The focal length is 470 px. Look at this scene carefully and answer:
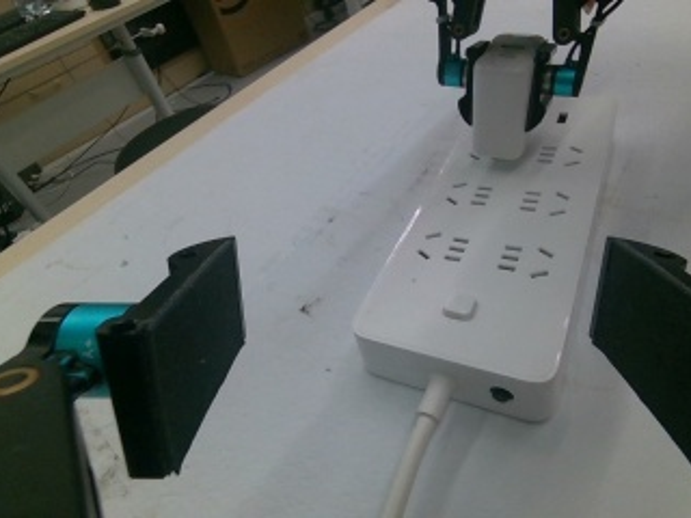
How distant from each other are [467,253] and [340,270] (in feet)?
0.27

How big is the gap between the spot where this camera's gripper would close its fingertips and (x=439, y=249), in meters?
0.12

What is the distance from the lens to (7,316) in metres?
0.33

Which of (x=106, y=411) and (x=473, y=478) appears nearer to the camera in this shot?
(x=473, y=478)

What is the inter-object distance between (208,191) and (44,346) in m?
0.31

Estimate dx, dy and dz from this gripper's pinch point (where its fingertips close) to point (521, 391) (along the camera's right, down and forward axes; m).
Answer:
(0.049, 0.042, 0.058)

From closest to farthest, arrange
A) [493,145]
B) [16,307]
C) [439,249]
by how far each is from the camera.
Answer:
[439,249]
[493,145]
[16,307]

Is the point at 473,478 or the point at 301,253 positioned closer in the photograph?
the point at 473,478

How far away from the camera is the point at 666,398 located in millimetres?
79

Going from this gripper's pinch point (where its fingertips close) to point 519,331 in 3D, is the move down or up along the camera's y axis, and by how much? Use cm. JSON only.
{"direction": "down", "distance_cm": 2.1}

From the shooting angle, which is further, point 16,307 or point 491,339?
point 16,307

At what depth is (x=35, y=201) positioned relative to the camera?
155.7 cm

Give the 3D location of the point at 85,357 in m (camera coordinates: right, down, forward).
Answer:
(-0.043, 0.016, 0.080)

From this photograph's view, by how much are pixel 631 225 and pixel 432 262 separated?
117 mm

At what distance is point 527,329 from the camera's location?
7.11 inches

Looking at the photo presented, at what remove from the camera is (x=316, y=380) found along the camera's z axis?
0.737 feet

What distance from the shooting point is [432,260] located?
0.22 meters

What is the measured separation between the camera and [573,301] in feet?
0.61

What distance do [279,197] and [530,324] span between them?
0.715 feet

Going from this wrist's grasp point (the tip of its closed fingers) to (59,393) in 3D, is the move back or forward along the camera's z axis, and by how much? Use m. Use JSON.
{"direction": "back", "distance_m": 0.049}

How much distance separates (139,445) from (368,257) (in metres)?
0.21

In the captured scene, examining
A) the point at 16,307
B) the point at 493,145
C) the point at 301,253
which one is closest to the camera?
the point at 493,145

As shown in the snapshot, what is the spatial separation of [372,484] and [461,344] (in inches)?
2.56

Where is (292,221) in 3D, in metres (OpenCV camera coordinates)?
(-0.035, -0.026, 0.324)

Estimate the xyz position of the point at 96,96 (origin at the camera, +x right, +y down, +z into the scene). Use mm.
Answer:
(-894, -588, 1739)

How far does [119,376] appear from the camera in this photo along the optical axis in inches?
2.79

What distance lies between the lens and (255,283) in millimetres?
287
